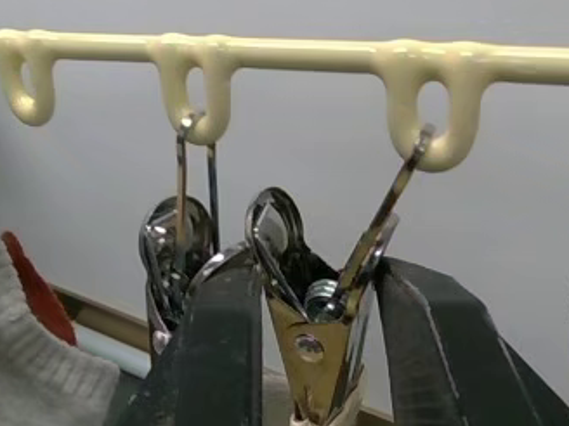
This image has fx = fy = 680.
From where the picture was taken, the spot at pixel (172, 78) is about 0.104 m away.
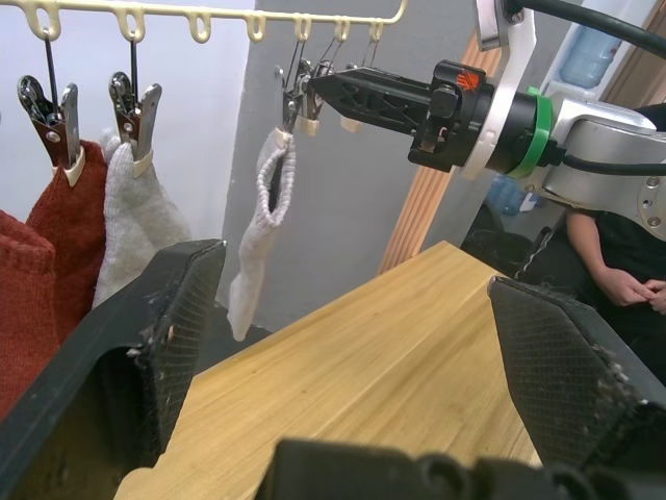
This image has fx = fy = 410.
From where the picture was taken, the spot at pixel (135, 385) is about 0.063 m away.
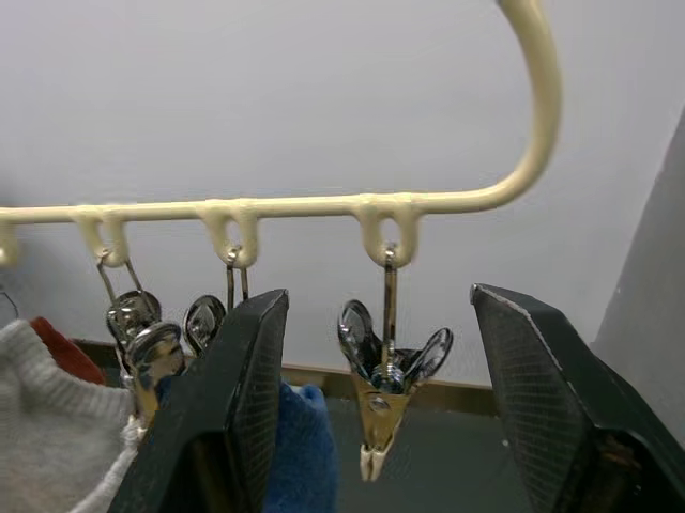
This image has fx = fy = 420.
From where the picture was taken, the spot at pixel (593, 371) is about 0.067 m away.
